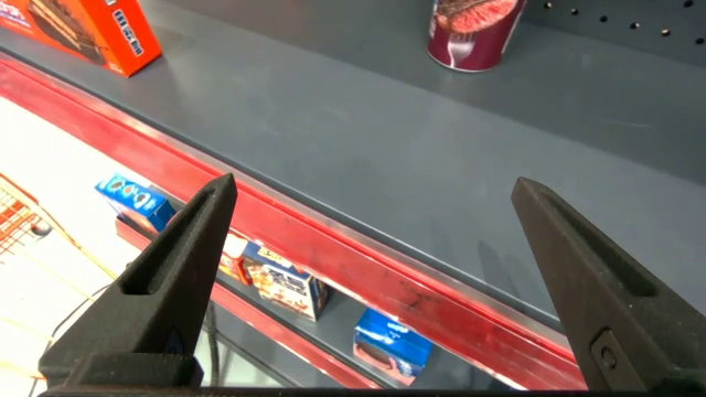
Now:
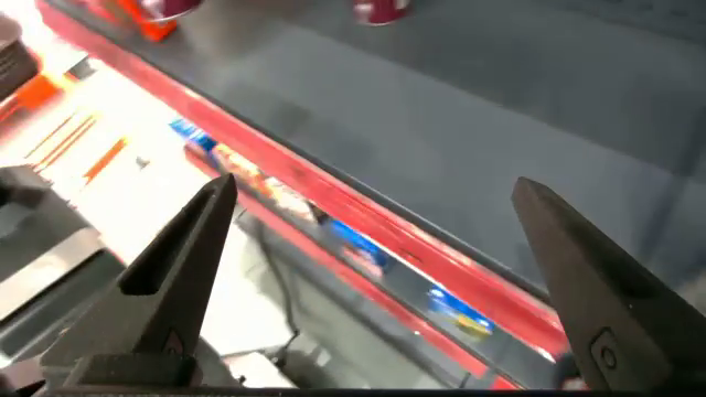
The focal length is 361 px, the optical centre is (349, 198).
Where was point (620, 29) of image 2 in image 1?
out of view
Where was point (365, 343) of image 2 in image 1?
out of view
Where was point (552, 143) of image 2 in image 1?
out of view
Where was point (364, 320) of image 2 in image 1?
out of view
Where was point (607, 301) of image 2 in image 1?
on the gripper
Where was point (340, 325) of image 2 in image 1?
out of view
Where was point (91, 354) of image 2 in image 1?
on the gripper
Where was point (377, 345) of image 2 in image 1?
out of view
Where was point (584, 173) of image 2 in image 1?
out of view
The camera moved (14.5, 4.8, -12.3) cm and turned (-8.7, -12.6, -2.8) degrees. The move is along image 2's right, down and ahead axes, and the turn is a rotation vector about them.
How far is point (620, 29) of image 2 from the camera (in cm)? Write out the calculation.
In image 1: out of view, so can't triangulate
Depth: about 35.7 cm
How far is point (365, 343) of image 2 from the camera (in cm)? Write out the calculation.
In image 1: out of view, so can't triangulate
Depth: about 105.9 cm
